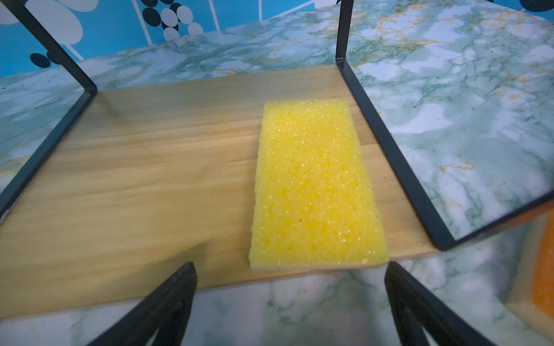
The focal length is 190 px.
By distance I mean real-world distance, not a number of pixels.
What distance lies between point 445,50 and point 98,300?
400 mm

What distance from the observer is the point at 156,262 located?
112 millimetres

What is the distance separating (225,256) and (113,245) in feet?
0.232

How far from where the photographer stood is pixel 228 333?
10.1 cm

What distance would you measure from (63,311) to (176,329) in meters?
0.075

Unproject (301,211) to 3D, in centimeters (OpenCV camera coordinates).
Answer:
(0.6, 2.5, 10.4)

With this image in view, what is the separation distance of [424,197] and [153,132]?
220mm

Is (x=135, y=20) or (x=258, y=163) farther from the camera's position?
(x=135, y=20)

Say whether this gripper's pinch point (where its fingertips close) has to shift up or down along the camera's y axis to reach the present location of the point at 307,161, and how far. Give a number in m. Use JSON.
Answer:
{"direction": "up", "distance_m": 0.050}

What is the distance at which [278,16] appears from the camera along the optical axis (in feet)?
1.285

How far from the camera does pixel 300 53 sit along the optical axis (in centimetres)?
27.0

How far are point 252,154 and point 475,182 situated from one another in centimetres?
17.0

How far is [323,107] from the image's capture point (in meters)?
0.152

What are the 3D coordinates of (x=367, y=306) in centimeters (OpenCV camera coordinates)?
(4.2, 7.4, 10.5)

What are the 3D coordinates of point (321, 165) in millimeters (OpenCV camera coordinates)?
(19, 3, 120)

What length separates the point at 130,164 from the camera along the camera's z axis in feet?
0.507

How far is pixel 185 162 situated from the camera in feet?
0.503

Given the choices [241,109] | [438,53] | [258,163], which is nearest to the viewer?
[258,163]

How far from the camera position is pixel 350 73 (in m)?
0.212

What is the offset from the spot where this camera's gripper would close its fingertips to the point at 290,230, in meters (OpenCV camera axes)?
(0.001, -0.018, 0.004)

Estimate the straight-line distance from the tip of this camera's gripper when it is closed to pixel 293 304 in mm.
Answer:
27

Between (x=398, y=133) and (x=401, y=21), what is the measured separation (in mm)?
250

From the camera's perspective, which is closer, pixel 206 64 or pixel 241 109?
pixel 241 109

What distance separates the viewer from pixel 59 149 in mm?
167

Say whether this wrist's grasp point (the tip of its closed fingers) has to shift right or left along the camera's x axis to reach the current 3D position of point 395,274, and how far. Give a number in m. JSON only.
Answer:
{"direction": "right", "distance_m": 0.048}

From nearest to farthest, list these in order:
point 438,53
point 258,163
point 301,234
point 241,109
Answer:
point 301,234, point 258,163, point 241,109, point 438,53

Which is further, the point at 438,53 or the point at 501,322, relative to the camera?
the point at 438,53
